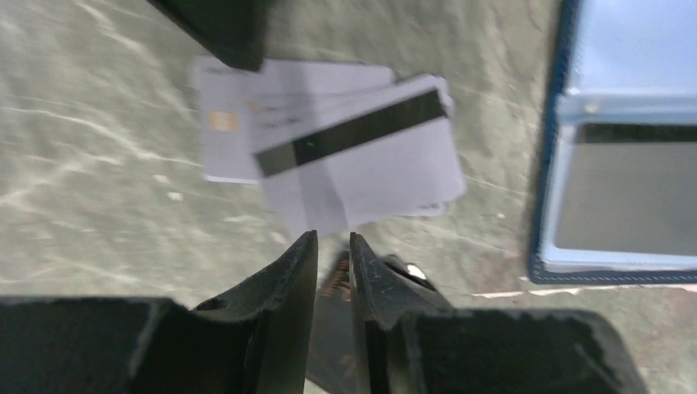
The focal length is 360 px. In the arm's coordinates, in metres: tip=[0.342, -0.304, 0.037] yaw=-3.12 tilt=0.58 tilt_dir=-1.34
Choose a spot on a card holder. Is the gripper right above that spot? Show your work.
Card holder: pixel (616, 209)
Where the gripper would land: (342, 219)
Gap right in the picture ≈ 0.116 m
Gap up in the picture ≈ 0.014 m
Picture right, in the arm's axes = (cos(yaw), sin(yaw)) = (cos(-3.12), sin(-3.12)) = (-1.000, -0.022)
Picture up, in the arm's axes = (-sin(yaw), cos(yaw)) = (0.022, -1.000)
Move = gap right × picture right + gap up × picture up = 0.116 × (-1.000, -0.022) + 0.014 × (0.022, -1.000) = (-0.116, -0.017) m
New position = tip + move = (0.342, -0.304) + (-0.116, -0.017) = (0.226, -0.321) m
Distance to move = √((-0.116)² + (-0.017)²) = 0.117 m
Lined up (within 0.02 m)? 0.117 ≥ 0.02, so no
